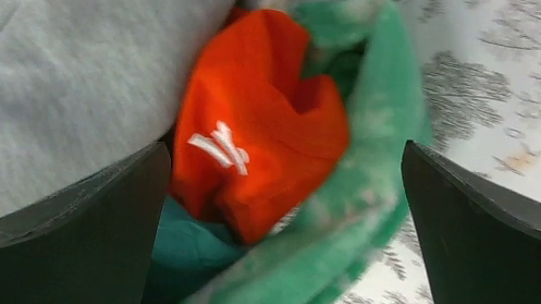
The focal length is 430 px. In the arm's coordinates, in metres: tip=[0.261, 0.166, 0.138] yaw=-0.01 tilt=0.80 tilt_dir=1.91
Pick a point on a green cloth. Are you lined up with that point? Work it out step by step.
Green cloth: at (379, 168)
Where the gripper would land, going straight down: (305, 138)
Error right in the image ~ 0.026 m
Error up in the image ~ -0.019 m
Image right, in the arm's axes = (cos(yaw), sin(yaw)) = (cos(-0.01), sin(-0.01)) = (1.000, -0.010)
Image up, in the arm's axes = (-sin(yaw), cos(yaw)) = (0.010, 1.000)
Move = error right * image right + error up * image up = 0.026 * (1.000, -0.010) + (-0.019) * (0.010, 1.000) = (0.026, -0.019) m
Target = tip + move = (0.261, 0.166) + (0.026, -0.019) = (0.287, 0.147) m
Length of the move = sqrt(0.026**2 + (-0.019)**2) = 0.032 m
Lined up (within 0.02 m)? 0.032 >= 0.02, so no
